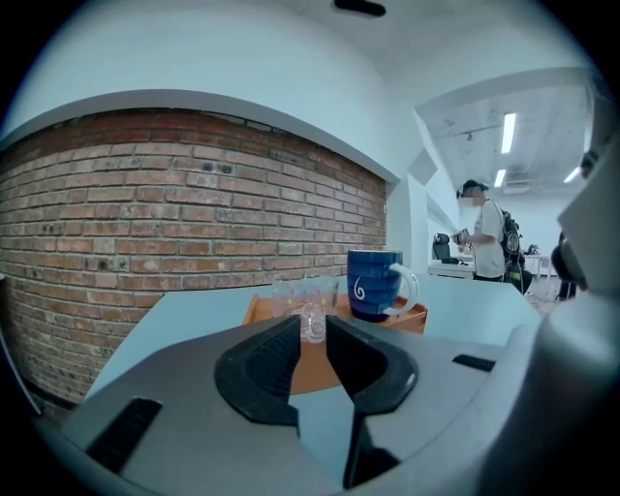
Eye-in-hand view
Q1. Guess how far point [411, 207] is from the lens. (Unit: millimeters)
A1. 893 mm.

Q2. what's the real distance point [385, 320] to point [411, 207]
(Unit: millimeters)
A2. 1006 mm.

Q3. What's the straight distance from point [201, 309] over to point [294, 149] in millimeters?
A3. 710 mm.

